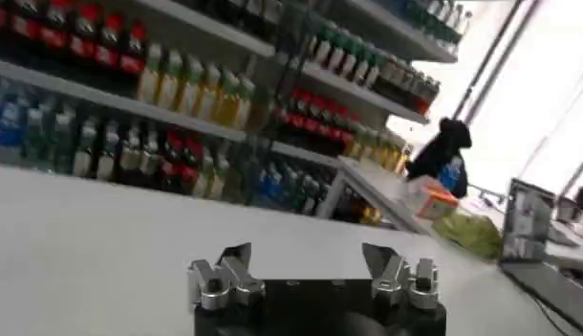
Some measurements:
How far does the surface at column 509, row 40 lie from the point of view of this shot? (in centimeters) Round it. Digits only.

240

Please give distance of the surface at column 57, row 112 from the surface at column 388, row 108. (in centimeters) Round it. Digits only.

142

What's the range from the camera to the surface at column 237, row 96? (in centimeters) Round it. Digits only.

128

